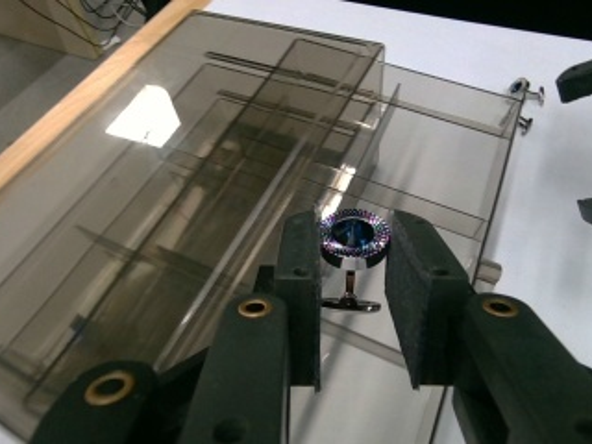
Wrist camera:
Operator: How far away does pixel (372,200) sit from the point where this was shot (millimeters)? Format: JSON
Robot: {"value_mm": 288}
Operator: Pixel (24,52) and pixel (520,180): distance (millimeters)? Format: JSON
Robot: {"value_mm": 1836}
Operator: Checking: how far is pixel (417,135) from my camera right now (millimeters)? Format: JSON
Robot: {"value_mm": 317}
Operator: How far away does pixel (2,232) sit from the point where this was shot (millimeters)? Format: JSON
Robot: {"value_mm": 204}
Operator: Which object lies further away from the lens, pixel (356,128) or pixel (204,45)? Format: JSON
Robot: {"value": "pixel (204,45)"}
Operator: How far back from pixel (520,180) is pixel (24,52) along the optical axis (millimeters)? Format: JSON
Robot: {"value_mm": 1265}
